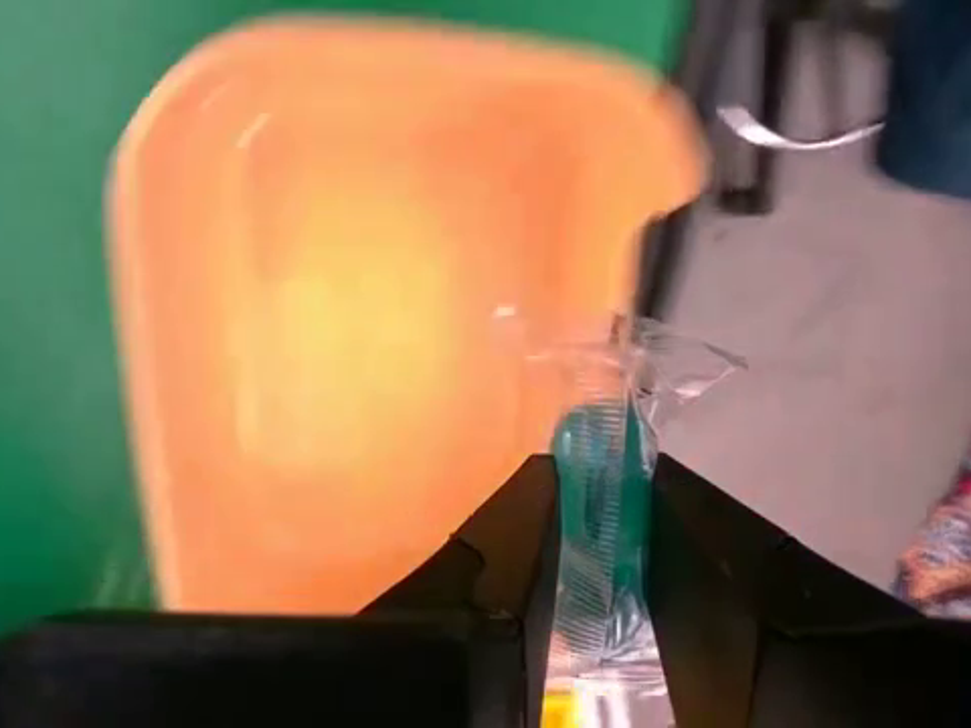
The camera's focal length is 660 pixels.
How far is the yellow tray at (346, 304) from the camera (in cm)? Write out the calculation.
True size ≈ 12.9 cm
Edge pixels: (116, 315), (611, 315)
Apparent size = 611 - 116 = 495 px
Depth = focal length × true size / apparent size = 660 × 12.9 / 495 = 17.2 cm
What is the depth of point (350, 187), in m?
0.164
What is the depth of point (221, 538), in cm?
19.2
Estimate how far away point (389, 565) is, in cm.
21.2
